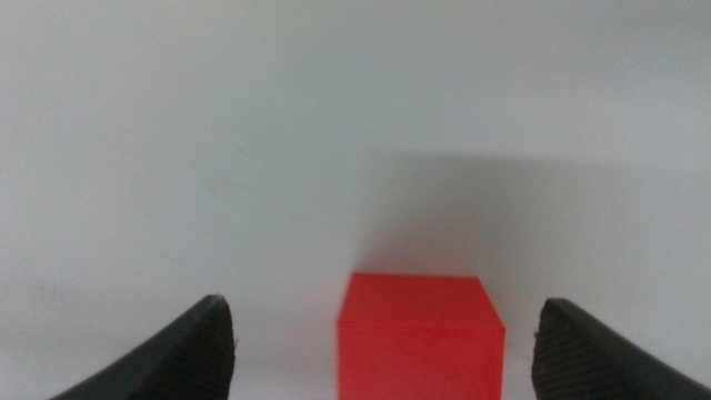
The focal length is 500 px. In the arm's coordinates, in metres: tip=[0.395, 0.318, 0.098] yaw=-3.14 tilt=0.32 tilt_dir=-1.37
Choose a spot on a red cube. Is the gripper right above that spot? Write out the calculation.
Red cube: pixel (420, 327)
Spot straight below the gripper: (381, 303)
Offset right in the picture ≈ 0.012 m
Offset up in the picture ≈ -0.005 m
Picture right, in the arm's axes = (cos(yaw), sin(yaw)) = (cos(-3.14), sin(-3.14)) = (-1.000, -0.002)
Picture up, in the arm's axes = (-sin(yaw), cos(yaw)) = (0.002, -1.000)
Move = offset right × picture right + offset up × picture up = 0.012 × (-1.000, -0.002) + (-0.005) × (0.002, -1.000) = (-0.012, 0.005) m
New position = tip + move = (0.395, 0.318) + (-0.012, 0.005) = (0.383, 0.323) m
Length of the move = √((-0.012)² + 0.005²) = 0.013 m
Lined up (within 0.02 m)? 0.013 < 0.02, so yes
